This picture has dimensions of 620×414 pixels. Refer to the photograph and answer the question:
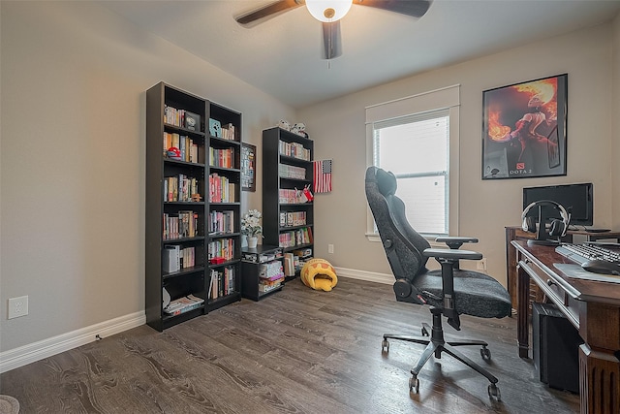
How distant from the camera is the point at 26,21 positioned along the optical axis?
1593 millimetres

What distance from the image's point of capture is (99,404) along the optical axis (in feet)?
4.02

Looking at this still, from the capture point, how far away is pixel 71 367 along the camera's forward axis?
1.50 m

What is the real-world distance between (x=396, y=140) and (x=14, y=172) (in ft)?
11.3

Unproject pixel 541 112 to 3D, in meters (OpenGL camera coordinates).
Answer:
(2.20, 0.90, -2.33)

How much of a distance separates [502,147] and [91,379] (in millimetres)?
3739

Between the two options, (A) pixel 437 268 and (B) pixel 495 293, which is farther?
(A) pixel 437 268

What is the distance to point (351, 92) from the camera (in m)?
3.40

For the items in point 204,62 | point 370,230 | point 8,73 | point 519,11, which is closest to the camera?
point 8,73

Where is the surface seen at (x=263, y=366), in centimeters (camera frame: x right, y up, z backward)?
(-29, -99, -152)

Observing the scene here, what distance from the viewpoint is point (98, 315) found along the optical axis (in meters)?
1.87

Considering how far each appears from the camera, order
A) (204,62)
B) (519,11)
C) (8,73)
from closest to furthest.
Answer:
1. (8,73)
2. (519,11)
3. (204,62)

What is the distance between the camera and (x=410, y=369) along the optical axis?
58.1 inches

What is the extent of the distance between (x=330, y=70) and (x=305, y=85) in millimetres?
474

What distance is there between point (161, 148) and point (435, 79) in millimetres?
2981

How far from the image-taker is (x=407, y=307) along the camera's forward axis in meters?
2.38

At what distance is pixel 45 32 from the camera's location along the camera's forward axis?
166cm

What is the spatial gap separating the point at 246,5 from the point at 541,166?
297cm

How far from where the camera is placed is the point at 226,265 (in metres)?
2.52

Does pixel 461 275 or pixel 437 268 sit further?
pixel 437 268

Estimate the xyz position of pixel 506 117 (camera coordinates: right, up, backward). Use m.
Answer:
(1.98, 0.90, -2.47)

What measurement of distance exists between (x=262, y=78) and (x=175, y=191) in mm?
1769
